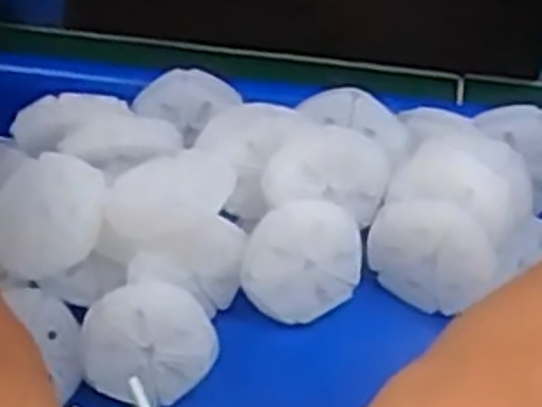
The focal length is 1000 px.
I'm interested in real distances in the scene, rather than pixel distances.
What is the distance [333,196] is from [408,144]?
1.10 inches

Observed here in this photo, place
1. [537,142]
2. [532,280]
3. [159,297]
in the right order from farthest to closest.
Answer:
[537,142]
[159,297]
[532,280]

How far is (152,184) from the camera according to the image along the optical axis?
0.294 metres

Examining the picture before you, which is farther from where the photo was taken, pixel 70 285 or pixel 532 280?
pixel 70 285

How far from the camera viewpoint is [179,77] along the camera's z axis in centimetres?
31.7

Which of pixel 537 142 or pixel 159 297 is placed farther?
pixel 537 142

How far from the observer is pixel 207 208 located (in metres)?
0.281

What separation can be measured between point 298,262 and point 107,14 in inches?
5.81

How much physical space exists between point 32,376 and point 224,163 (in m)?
0.104

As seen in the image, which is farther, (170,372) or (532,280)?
(170,372)

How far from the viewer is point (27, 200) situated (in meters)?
0.295

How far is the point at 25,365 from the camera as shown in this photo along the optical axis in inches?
8.10

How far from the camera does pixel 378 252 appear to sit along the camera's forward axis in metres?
0.302

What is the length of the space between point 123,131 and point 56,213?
33mm

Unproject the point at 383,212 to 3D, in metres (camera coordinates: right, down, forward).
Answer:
(0.033, 0.002, 0.299)

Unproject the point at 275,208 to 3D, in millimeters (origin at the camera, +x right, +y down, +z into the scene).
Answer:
(1, 1, 294)

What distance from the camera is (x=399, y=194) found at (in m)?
0.299

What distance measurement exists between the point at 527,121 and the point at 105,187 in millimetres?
129

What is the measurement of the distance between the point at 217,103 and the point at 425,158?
6.7 cm

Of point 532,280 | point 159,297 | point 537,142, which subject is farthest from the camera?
point 537,142

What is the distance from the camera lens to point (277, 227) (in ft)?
0.961

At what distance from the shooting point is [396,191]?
0.301 metres

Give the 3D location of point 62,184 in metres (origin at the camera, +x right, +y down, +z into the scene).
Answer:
(-0.062, -0.006, 0.293)
